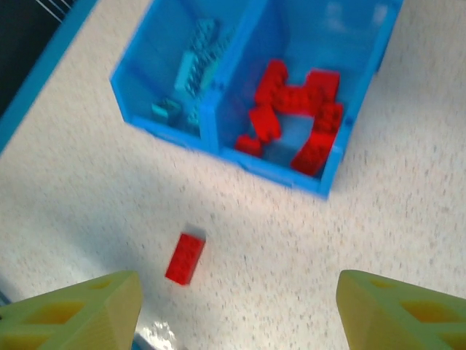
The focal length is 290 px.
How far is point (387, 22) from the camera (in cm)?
28.3
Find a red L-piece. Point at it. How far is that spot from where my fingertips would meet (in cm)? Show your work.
Where the fingertips would meet: at (238, 283), depth ≈ 9.3 cm
Red L-piece: at (188, 251), depth ≈ 37.9 cm
Ahead = object depth - fingertip depth = 37.9 - 9.3 = 28.6 cm
Right of the fingertips ≈ -6.2 cm
Down from the fingertips ≈ 6.3 cm
Straight-line distance = √(ahead² + right² + down²) = √(28.6² + (-6.2)² + 6.3²) = 29.9 cm
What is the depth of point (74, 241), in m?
0.458
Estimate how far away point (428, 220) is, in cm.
32.7
